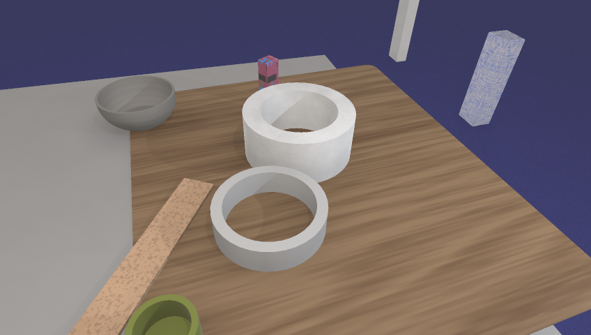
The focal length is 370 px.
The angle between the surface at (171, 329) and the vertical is 90°.
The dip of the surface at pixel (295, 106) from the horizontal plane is 90°.
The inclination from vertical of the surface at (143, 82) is 6°.
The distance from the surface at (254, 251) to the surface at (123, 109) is 10.7 inches.
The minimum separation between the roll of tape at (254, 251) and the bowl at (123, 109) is 5.1 inches.
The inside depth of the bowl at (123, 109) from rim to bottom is 1.2 inches.
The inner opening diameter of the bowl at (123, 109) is 3.0 inches.
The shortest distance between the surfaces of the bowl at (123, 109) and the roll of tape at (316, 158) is 3.5 inches.
